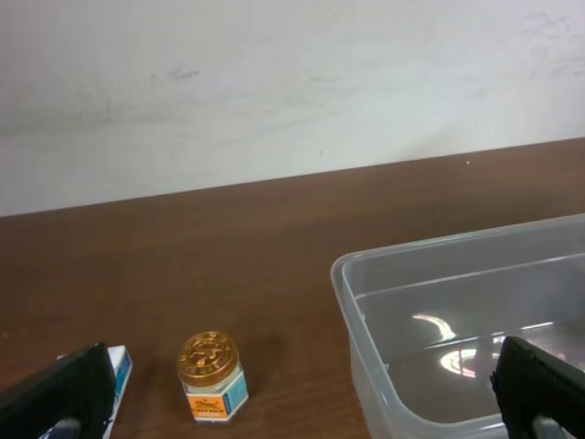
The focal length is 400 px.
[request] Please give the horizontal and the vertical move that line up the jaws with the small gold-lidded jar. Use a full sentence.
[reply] The alignment correction needed for the small gold-lidded jar in the gripper's frame is 6.0 centimeters left and 12.1 centimeters down.
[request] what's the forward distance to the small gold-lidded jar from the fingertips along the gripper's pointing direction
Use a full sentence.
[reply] The fingertips would draw level with the small gold-lidded jar after a forward move of 10.8 centimeters.
